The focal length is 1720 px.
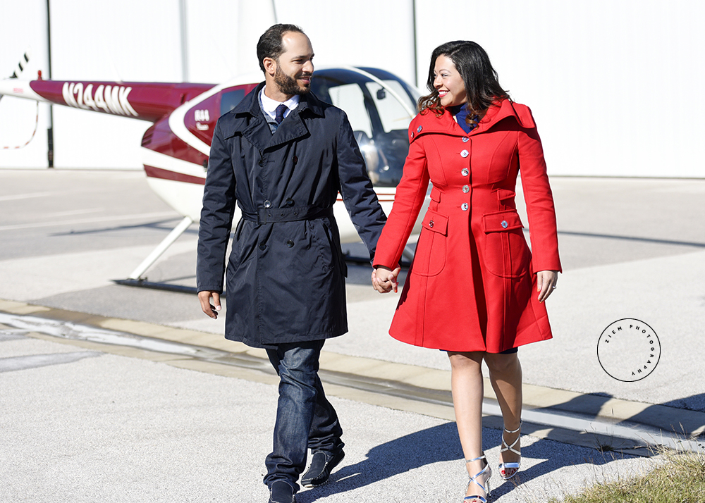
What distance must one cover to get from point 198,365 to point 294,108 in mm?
4594

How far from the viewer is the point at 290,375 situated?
258 inches

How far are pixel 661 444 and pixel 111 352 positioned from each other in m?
5.26

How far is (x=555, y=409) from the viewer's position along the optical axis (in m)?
8.90

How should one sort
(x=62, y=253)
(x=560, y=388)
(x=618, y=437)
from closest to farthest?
1. (x=618, y=437)
2. (x=560, y=388)
3. (x=62, y=253)

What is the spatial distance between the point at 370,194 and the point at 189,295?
29.9 feet

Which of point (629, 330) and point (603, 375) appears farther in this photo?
point (629, 330)

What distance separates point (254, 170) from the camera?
664 centimetres

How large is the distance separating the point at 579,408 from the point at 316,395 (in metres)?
2.59

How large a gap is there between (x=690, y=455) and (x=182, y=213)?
33.8 feet

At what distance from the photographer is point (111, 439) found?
8.20 metres

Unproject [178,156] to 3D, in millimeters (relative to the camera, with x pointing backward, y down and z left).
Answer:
(-16078, -895, 1634)

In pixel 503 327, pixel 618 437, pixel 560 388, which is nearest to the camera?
pixel 503 327

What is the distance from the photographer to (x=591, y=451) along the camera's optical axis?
7.55m

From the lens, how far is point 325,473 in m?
7.03

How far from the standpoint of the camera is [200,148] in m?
15.7

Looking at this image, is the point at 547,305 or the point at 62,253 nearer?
the point at 547,305

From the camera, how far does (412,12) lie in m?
43.0

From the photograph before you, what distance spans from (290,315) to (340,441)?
34.3 inches

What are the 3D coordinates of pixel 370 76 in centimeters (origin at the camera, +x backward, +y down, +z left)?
(-1547, -158, -16)

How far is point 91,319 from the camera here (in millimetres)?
14164

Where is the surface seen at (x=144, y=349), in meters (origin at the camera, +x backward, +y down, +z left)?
(-12.26, 0.70, 1.48)

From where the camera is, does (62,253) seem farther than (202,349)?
Yes
